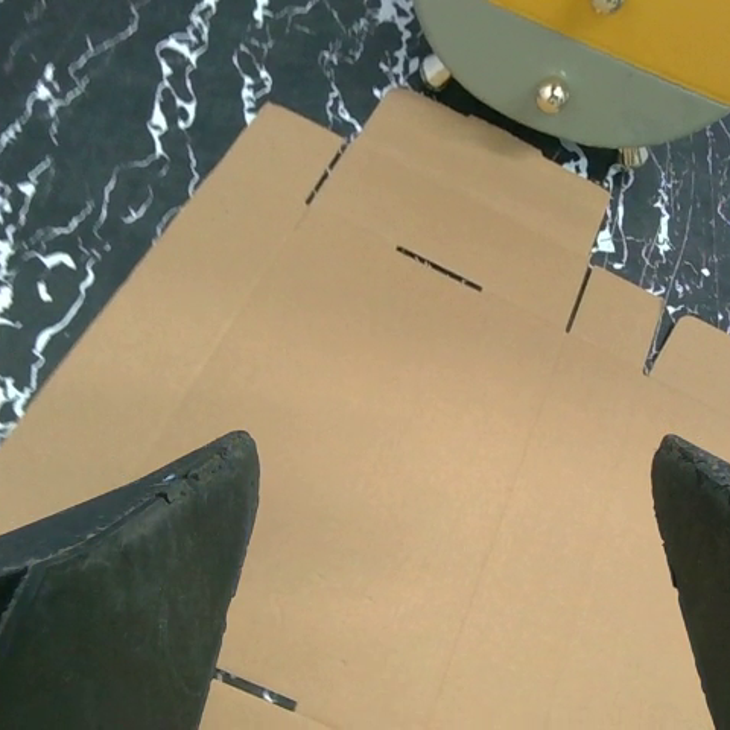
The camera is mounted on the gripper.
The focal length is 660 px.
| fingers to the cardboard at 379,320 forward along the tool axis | 193 millimeters |
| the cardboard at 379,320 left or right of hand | left |
